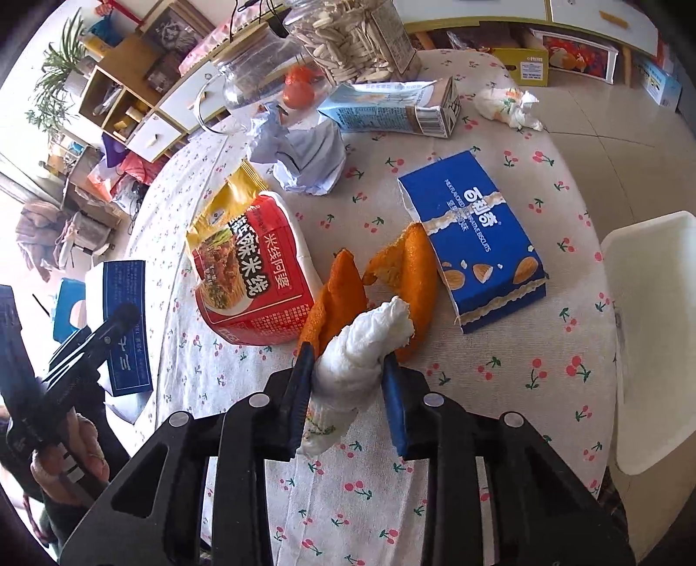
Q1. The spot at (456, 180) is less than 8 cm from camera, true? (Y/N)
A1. N

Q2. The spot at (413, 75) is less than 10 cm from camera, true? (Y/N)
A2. N

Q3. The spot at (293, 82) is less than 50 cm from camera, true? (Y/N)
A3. Y

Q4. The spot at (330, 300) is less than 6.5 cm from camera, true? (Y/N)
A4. N

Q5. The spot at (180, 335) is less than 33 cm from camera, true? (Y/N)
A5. Y

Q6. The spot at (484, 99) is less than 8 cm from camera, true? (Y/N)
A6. N

